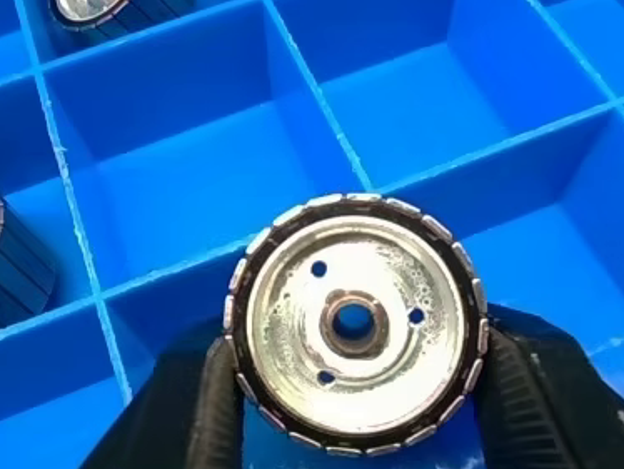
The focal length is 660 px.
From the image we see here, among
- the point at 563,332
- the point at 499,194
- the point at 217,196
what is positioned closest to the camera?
the point at 563,332

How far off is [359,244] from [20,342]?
6.1 centimetres

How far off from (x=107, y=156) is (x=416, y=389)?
0.105 m

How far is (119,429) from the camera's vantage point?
0.245ft

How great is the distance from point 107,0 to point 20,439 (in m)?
0.107

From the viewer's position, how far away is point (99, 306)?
0.110m

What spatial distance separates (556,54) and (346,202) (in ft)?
0.223

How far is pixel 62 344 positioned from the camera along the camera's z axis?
0.386 feet

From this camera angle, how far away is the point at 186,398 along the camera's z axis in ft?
0.264

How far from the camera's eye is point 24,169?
15.9cm

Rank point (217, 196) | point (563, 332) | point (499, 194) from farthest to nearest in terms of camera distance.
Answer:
point (217, 196)
point (499, 194)
point (563, 332)

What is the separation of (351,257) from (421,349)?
0.058 ft

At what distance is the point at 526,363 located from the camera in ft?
0.277

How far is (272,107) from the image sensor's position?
0.567 ft

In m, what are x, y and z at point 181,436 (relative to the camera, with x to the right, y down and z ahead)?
(-0.015, 0.023, 0.073)

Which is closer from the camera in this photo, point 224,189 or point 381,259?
point 381,259

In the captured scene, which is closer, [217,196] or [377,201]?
[377,201]

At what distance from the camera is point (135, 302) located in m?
0.115

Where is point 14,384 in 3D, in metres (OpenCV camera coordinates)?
(-0.057, 0.029, 0.123)

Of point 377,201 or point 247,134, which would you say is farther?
point 247,134

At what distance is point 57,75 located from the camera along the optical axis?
141 millimetres

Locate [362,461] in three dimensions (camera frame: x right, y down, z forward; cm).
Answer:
(1.0, 4.3, 12.4)

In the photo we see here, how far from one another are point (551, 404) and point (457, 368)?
0.024m
